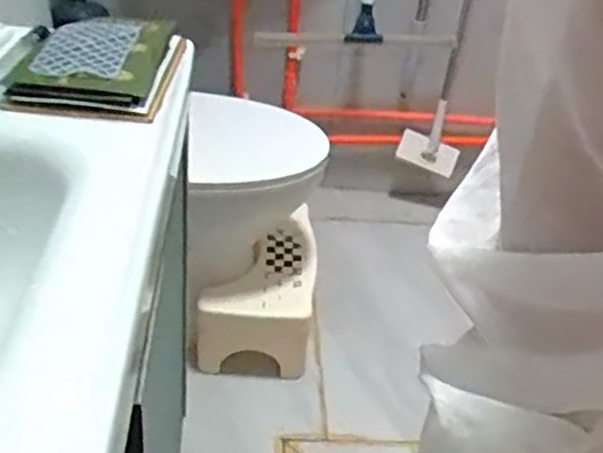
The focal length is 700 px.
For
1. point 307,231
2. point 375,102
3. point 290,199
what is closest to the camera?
point 290,199

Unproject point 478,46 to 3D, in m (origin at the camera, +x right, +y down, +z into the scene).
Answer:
(0.456, -0.461, 1.792)

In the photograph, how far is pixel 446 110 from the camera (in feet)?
5.977

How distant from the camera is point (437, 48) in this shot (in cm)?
175.9

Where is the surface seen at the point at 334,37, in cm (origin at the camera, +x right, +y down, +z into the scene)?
(8.1, -45.8, 168.7)

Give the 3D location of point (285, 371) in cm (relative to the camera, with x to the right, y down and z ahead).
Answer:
(-3.2, 28.6, 138.6)

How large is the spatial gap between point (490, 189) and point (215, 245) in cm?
96.8

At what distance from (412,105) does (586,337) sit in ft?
5.336

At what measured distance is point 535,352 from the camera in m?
0.269

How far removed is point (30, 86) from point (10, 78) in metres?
0.015

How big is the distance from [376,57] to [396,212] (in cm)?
44.2

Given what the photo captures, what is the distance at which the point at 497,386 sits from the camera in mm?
270

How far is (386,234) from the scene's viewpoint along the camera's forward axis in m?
1.898

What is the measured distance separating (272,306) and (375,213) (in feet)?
2.252

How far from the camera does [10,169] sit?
49.0 centimetres

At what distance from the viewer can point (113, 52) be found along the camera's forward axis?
554 mm

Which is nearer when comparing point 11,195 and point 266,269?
point 11,195

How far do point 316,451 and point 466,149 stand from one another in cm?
95.5

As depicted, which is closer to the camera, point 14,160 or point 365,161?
point 14,160

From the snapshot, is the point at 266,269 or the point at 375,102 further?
the point at 375,102

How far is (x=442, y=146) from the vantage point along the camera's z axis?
1842 mm

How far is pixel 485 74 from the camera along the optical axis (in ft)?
5.840

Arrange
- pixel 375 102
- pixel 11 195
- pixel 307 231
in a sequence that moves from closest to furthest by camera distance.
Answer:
pixel 11 195, pixel 307 231, pixel 375 102
